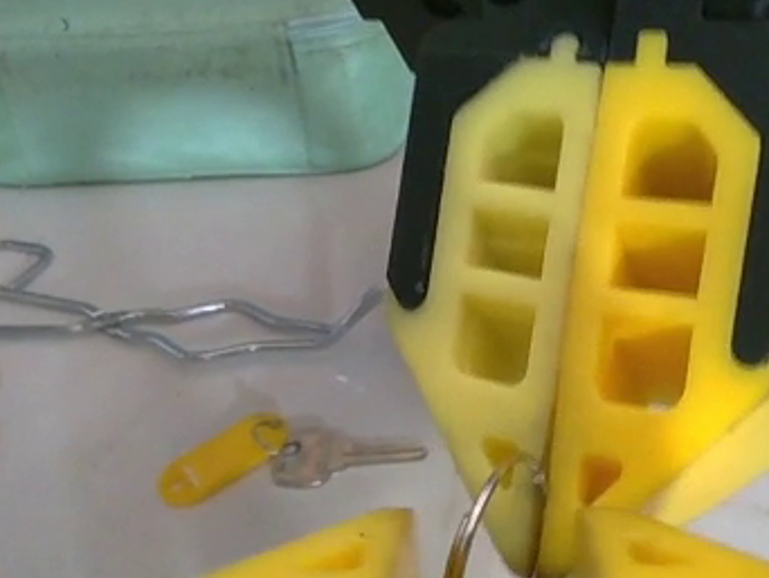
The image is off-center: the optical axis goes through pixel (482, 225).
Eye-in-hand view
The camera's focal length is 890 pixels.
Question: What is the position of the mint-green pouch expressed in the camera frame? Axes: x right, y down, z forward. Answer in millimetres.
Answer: -174, -91, 444

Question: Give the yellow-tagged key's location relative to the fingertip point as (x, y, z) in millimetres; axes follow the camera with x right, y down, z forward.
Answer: -87, 44, 223

